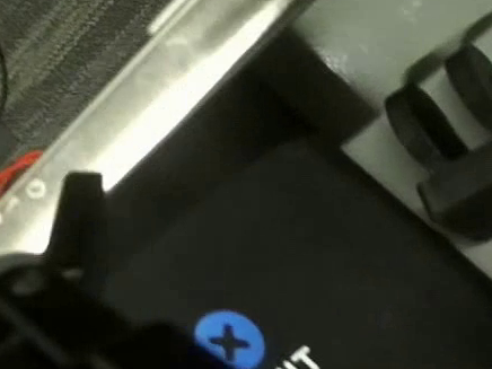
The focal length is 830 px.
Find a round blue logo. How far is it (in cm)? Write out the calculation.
Position in the image: (227, 334)
Endpoints: (203, 317), (262, 359)
Size in the image = sqrt((262 - 203)^2 + (359 - 317)^2) = 72 px
Physical size ≈ 2.1 cm
Depth = focal length * physical size / size in the image = 830 * 2.1 / 72 = 24.2 cm
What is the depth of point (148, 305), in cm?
24.5
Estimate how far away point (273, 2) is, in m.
0.17
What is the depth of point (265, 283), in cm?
23.1
